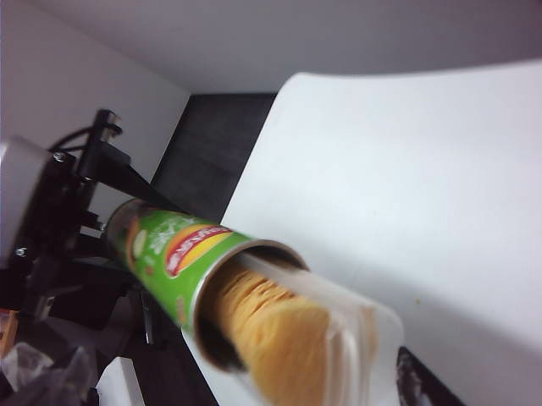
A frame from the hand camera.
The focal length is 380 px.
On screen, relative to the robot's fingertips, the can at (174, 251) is higher.
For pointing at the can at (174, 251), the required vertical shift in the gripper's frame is down.
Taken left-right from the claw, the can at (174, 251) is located 5 cm left.
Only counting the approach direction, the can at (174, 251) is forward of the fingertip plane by 10 cm.
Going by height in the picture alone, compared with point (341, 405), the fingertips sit higher.
